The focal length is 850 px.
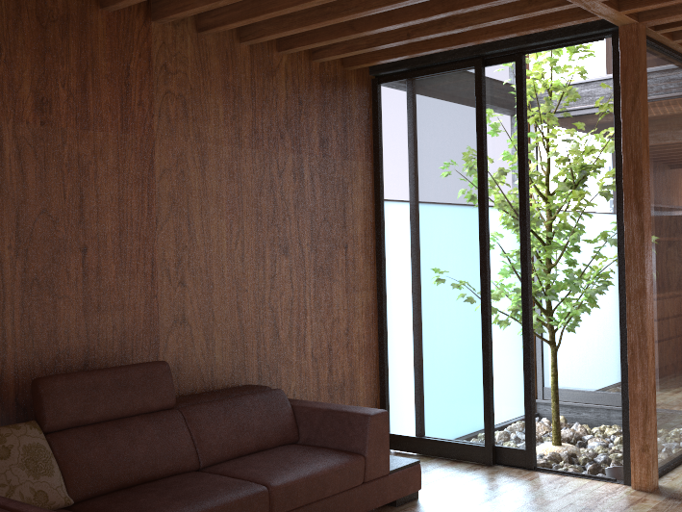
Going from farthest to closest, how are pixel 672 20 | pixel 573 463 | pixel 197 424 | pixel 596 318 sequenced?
pixel 596 318, pixel 573 463, pixel 672 20, pixel 197 424

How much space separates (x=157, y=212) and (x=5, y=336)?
91cm

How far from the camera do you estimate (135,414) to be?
3525mm

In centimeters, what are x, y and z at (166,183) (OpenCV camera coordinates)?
(-81, -34, 398)

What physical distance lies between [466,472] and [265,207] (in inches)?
70.7

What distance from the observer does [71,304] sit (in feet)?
11.7

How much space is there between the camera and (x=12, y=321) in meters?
3.37

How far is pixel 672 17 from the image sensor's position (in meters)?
4.08

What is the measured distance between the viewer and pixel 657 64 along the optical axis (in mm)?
4596

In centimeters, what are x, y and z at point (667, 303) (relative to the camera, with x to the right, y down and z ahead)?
(177, 26, 463)

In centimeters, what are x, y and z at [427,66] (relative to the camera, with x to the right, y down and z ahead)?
(51, -111, 501)

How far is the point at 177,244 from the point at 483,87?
6.35 feet

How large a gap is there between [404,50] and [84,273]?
2.19 metres

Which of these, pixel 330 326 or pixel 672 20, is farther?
pixel 330 326

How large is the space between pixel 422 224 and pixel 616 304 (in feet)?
7.17

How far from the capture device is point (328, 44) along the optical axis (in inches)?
186

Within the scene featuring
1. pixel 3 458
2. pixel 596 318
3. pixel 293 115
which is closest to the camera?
pixel 3 458

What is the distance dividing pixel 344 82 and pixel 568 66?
1.52 meters

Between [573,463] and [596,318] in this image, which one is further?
[596,318]

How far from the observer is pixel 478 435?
4803 millimetres

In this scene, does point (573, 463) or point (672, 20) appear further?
point (573, 463)

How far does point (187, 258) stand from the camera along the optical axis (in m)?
4.07

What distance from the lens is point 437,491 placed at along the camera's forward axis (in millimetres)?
4276
